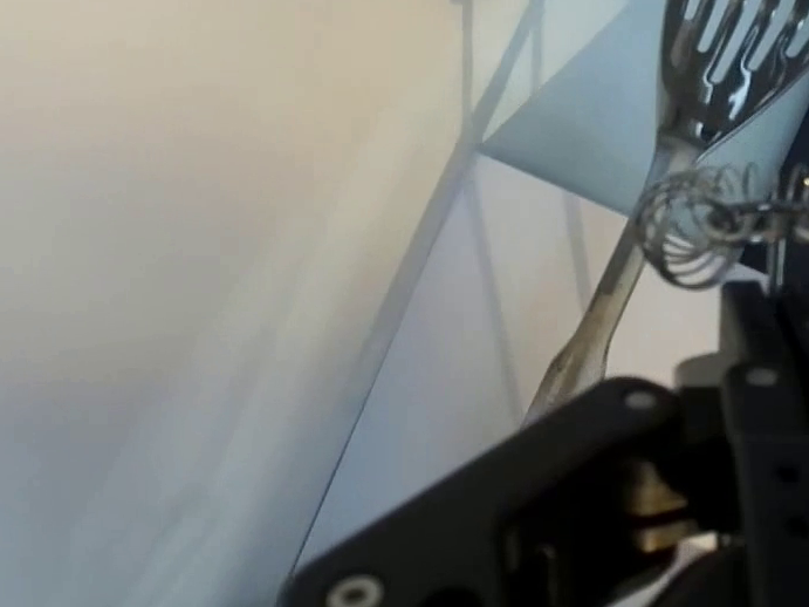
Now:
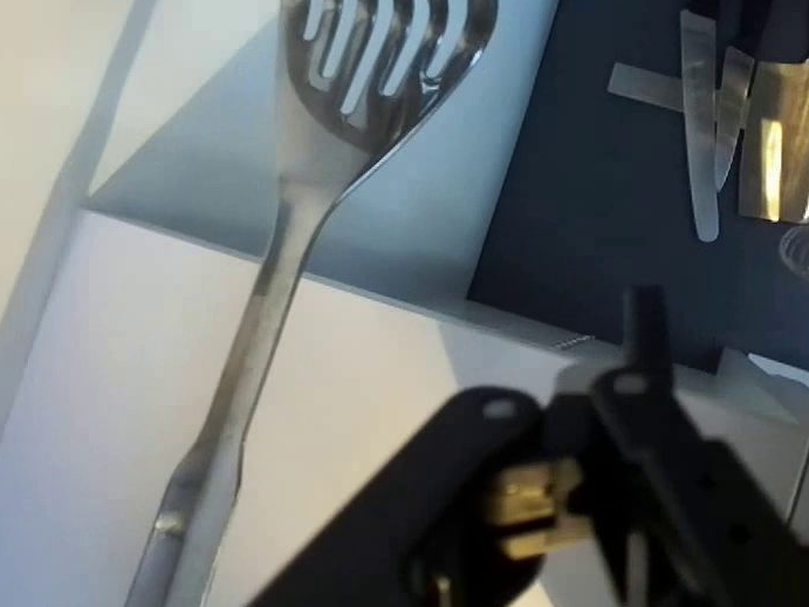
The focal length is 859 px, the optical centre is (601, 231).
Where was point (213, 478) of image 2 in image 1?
[586, 365]
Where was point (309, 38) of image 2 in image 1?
[688, 17]
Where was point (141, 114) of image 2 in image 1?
[525, 80]
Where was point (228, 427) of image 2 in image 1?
[600, 328]
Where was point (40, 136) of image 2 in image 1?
[462, 88]
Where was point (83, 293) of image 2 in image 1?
[471, 219]
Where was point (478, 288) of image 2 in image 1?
hidden
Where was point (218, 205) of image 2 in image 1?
[561, 166]
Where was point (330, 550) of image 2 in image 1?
on the gripper
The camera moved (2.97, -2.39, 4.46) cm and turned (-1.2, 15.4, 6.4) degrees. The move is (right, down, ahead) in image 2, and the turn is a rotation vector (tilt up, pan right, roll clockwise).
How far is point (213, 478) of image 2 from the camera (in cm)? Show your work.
Same point in image 1: (586, 365)
Lens distortion: small
Without the rotation = (586, 365) rotated by (1.2, -15.4, -6.4) degrees = (364, 366)
Shift in x = 364 - 213 = 151 px
Pixels from centre = 364 - 601 = -237 px
Depth = (focal length * move right - pixels from centre * move ahead) / shift = (859 * 2.97 - (-237) * 4.46) / 151 = (2551.23 - (-1057.02)) / 151 = 3608.25 / 151 = 23.9 cm
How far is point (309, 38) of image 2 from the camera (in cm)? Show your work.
Same point in image 1: (688, 17)
Lens distortion: small
Without the rotation = (688, 17) rotated by (1.2, -15.4, -6.4) degrees = (430, -1)
Shift in x = 430 - 309 = 121 px
Pixels from centre = 430 - 601 = -171 px
Depth = (focal length * move right - pixels from centre * move ahead) / shift = (859 * 2.97 - (-171) * 4.46) / 121 = (2551.23 - (-762.66)) / 121 = 3313.89 / 121 = 27.4 cm
